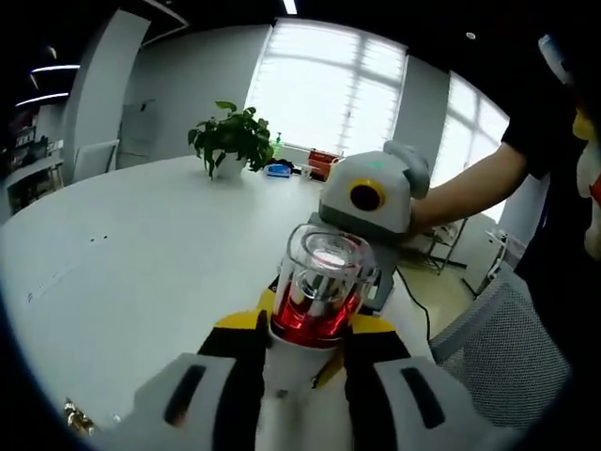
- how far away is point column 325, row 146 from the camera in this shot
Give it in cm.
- Approximately 217.6 cm
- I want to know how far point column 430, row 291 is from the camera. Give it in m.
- Approximately 1.696 m
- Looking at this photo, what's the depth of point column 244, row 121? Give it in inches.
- Approximately 27.5 in
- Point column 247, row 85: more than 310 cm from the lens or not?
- No
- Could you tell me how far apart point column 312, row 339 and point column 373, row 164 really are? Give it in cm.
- Approximately 12.0 cm
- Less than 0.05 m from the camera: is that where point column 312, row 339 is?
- No
